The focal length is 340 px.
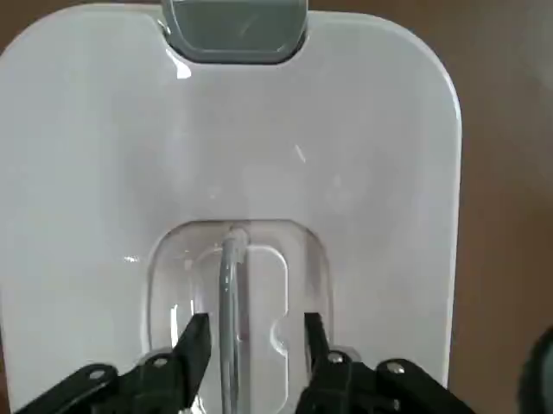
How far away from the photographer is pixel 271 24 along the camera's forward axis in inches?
5.88

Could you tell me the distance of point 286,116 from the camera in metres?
0.157

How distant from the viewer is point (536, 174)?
179 millimetres

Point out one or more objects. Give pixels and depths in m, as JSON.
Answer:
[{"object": "recessed handle", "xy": [228, 328], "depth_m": 0.160}]

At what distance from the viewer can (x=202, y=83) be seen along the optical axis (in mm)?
152

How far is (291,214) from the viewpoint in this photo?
16.4 centimetres

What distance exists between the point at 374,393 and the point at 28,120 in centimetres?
17.4

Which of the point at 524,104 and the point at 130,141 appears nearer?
the point at 130,141

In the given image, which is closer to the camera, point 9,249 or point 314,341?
point 314,341

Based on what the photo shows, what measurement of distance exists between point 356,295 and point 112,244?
0.404 feet

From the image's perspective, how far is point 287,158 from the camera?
0.160 meters

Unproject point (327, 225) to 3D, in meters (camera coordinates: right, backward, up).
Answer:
(0.025, -0.167, -0.008)

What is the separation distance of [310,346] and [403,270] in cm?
8.0

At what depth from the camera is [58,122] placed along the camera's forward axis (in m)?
0.148

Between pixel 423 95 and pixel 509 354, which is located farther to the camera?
pixel 509 354

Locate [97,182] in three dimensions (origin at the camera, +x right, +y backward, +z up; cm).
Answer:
(-8.3, -15.3, 1.2)

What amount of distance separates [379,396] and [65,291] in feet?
0.478

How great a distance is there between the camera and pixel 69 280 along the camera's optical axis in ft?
0.517
